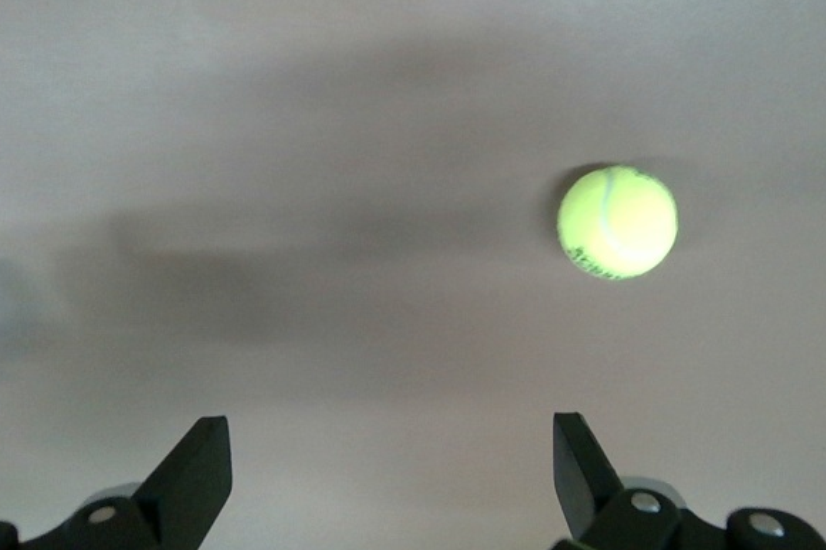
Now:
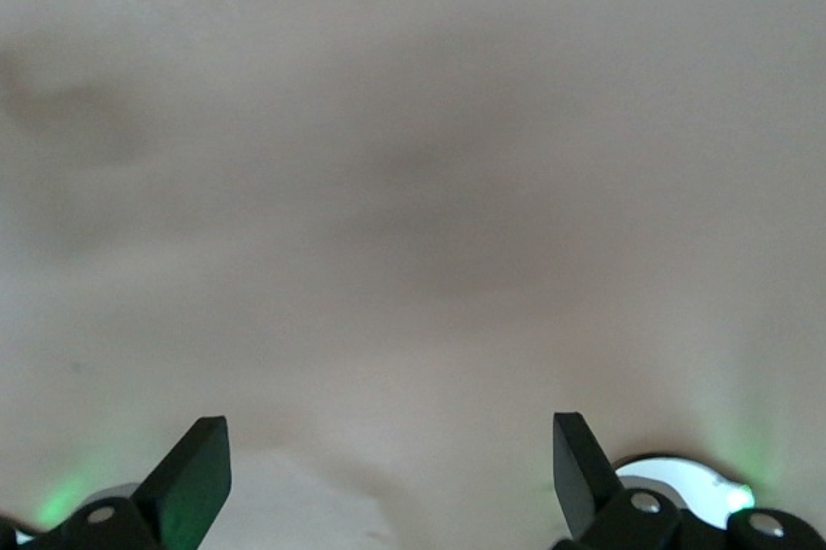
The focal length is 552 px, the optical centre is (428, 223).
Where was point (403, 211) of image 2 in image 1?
[372, 412]
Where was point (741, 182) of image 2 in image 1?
[753, 461]
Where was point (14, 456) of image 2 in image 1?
out of view
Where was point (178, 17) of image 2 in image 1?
[154, 166]
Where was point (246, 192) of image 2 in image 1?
[197, 357]
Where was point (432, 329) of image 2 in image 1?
[382, 535]
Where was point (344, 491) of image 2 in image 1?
out of view
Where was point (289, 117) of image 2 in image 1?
[261, 293]
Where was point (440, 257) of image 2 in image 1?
[404, 467]
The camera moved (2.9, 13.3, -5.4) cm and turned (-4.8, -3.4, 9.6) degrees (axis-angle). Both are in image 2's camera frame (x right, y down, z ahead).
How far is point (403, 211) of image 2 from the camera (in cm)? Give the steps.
Same point in image 1: (372, 412)
Lens distortion: small
Corrected for the turn = (372, 412) rotated by (4.8, 3.4, -9.6) degrees = (433, 365)
Shift in y = 365 - 211 = 154 px
Pixels from centre = 365 - 223 = 142 px
Depth = (focal length * move down - pixels from centre * move ahead) / shift = (552 * 13.3 - 142 * (-5.4)) / 154 = (7341.6 - (-766.8)) / 154 = 8108.4 / 154 = 52.7 cm
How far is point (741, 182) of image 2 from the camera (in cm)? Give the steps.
Same point in image 1: (753, 461)
Lens distortion: small
Corrected for the turn = (753, 461) rotated by (4.8, 3.4, -9.6) degrees = (821, 356)
Shift in y = 356 - 182 = 174 px
Pixels from centre = 356 - 223 = 133 px
Depth = (focal length * move down - pixels from centre * move ahead) / shift = (552 * 13.3 - 133 * (-5.4)) / 174 = (7341.6 - (-718.2)) / 174 = 8059.8 / 174 = 46.3 cm
